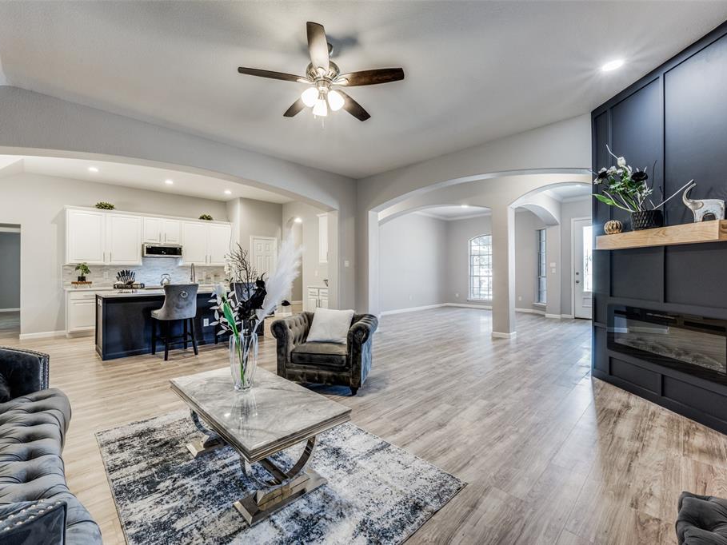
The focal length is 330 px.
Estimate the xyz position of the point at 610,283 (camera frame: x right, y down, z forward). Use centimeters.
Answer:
(264, 12, 374)

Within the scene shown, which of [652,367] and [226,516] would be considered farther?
[652,367]

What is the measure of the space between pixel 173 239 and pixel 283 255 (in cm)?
681

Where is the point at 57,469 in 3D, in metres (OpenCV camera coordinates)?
(-1.29, 0.83, 1.32)

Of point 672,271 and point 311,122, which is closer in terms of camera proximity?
point 672,271

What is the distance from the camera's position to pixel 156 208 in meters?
7.38

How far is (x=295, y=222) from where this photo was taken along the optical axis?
9.28 m

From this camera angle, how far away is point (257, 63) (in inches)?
109

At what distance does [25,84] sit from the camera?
9.62ft

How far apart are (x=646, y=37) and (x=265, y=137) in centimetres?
381

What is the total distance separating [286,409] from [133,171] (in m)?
6.09

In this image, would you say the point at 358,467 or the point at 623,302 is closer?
the point at 358,467

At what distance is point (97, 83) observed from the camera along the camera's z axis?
2950mm

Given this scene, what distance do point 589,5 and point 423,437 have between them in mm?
3211

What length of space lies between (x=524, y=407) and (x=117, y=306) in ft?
17.1

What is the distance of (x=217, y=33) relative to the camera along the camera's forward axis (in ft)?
7.84

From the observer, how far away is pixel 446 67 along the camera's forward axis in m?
2.89

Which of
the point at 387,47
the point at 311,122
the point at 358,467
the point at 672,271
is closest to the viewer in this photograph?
the point at 358,467

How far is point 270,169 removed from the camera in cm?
499

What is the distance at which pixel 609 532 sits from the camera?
5.46ft

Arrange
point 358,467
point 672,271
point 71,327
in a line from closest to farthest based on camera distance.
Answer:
point 358,467
point 672,271
point 71,327

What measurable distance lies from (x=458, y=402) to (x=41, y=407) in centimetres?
312

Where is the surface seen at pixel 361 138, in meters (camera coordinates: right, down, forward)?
(-0.05, -1.76, 4.37)
